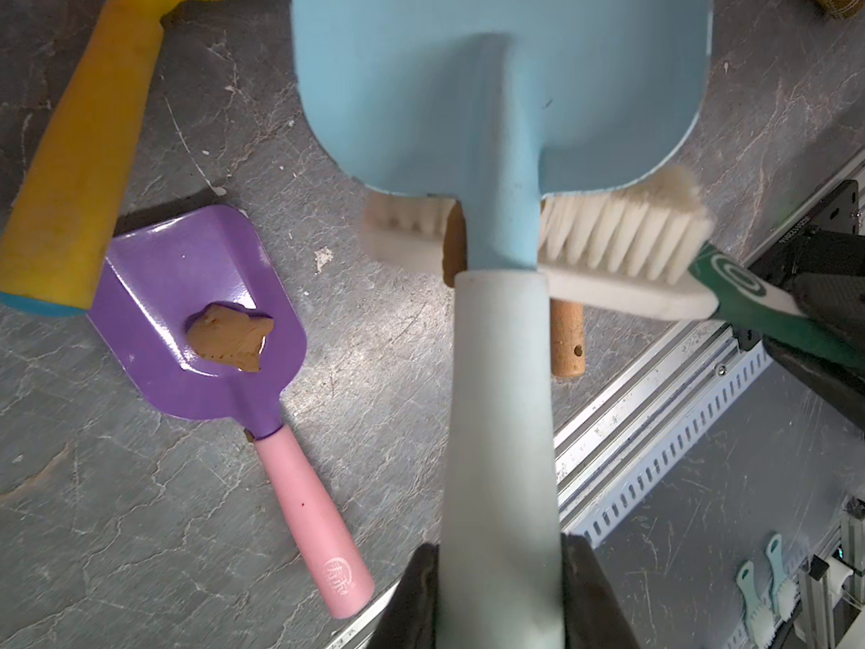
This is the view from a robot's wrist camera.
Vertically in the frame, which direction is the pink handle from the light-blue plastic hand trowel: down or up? down
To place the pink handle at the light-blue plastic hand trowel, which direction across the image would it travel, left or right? right
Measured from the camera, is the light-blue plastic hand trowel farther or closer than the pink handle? closer
